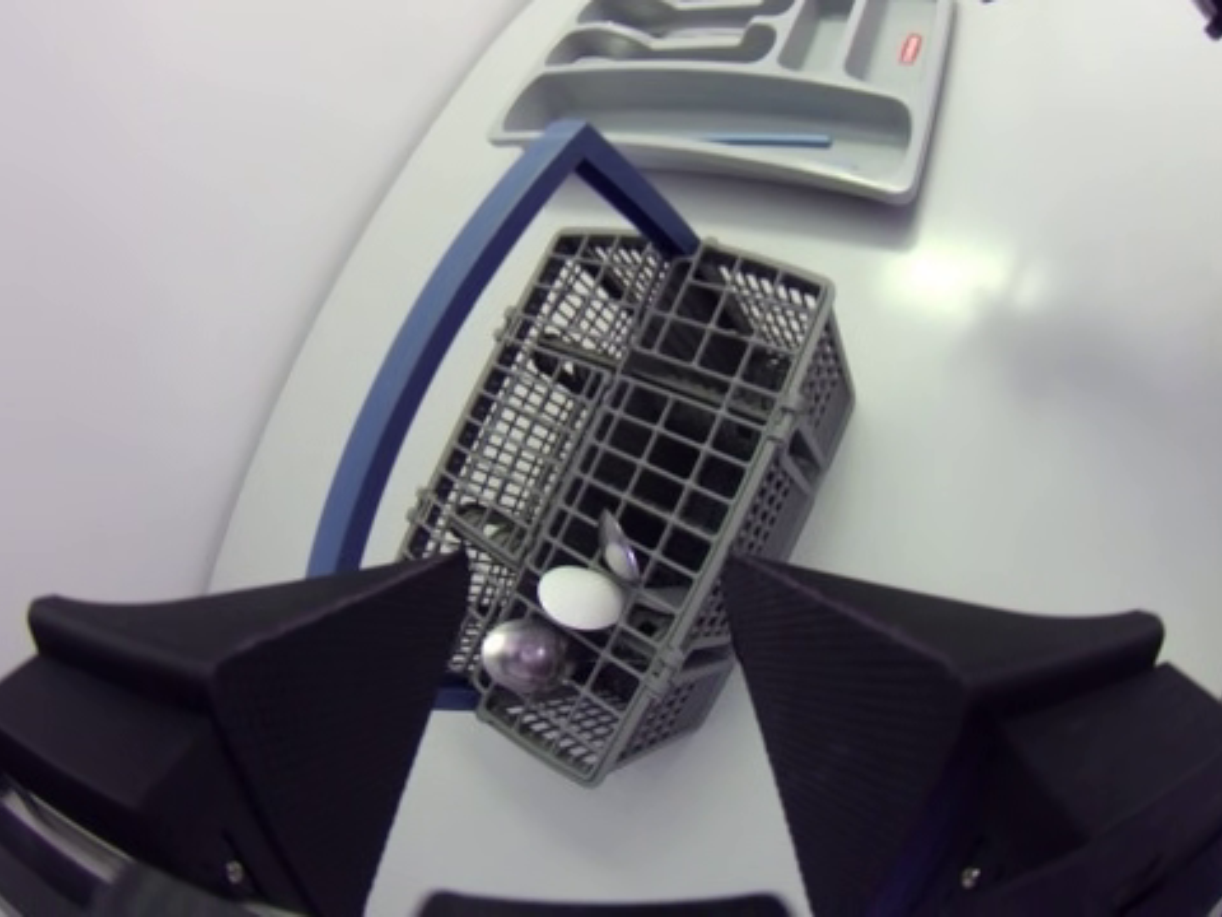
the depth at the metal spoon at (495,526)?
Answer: 0.248 m.
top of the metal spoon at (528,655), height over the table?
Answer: 0.147 m.
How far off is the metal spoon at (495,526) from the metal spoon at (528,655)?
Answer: 0.069 m.
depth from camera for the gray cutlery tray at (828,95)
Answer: 0.336 m.
